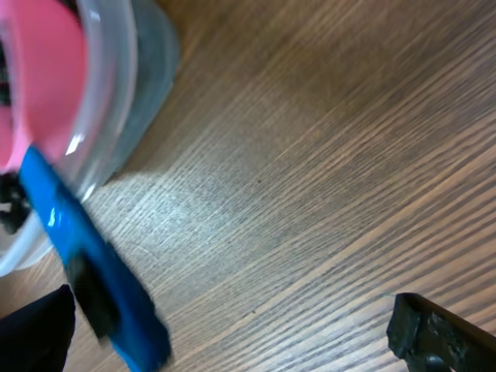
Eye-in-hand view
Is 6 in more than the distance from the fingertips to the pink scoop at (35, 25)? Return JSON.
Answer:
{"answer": true}
